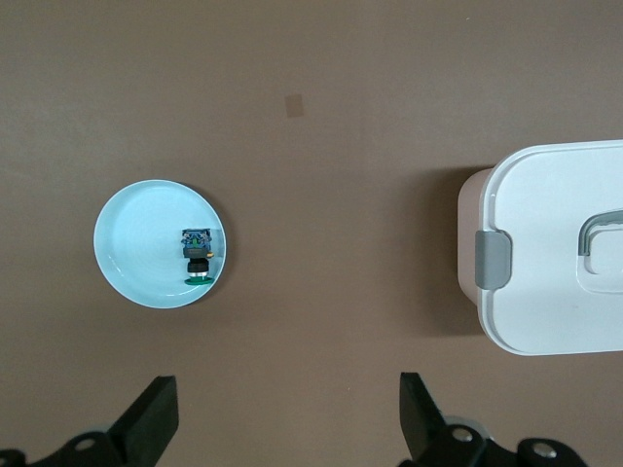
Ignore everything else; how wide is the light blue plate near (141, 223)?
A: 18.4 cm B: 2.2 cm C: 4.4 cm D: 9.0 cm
A: 18.4 cm
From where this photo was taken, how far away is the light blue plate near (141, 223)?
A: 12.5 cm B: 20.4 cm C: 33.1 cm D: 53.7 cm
D: 53.7 cm
